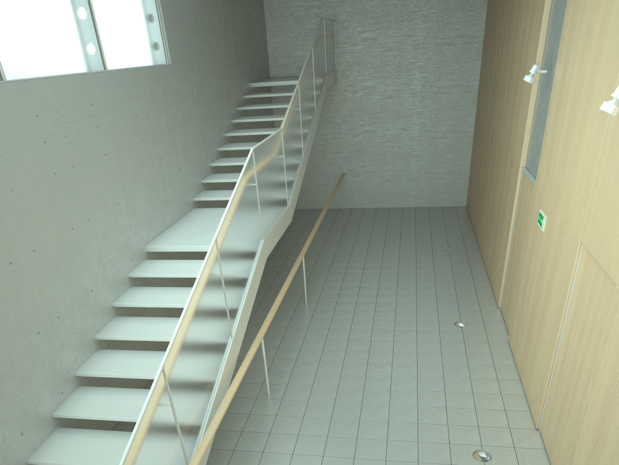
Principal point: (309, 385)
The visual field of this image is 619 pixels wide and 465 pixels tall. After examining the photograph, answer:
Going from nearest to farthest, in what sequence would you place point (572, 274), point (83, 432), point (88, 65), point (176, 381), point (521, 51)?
point (176, 381) < point (572, 274) < point (83, 432) < point (88, 65) < point (521, 51)

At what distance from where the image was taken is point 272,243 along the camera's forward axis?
6615 mm

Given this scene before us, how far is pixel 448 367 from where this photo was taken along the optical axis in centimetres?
661

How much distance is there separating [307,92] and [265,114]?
138 inches

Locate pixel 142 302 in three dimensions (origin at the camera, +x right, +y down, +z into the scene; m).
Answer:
(-1.88, -0.94, 5.78)

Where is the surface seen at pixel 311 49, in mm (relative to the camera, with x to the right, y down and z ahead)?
(36, -5704, 8703)

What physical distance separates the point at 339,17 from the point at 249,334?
8.05 metres

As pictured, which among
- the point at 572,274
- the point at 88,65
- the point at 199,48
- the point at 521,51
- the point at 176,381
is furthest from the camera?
the point at 199,48

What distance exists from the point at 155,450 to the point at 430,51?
447 inches

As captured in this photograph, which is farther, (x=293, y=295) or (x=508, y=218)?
(x=293, y=295)

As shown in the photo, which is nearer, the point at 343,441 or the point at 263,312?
the point at 343,441

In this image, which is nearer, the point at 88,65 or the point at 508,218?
the point at 88,65

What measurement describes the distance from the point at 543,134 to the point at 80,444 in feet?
19.9

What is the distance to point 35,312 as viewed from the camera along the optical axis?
4605mm

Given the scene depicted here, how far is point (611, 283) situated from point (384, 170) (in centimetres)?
998

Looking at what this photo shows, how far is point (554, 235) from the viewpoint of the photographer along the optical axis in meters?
5.10

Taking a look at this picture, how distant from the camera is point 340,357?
23.0 feet

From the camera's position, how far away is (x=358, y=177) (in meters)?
12.8

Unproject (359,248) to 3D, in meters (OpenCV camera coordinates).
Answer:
(1.05, -2.85, 10.64)

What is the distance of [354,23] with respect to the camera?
11083 mm

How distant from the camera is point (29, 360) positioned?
15.0 ft

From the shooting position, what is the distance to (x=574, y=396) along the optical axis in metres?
4.42

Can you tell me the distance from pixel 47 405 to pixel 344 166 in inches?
404
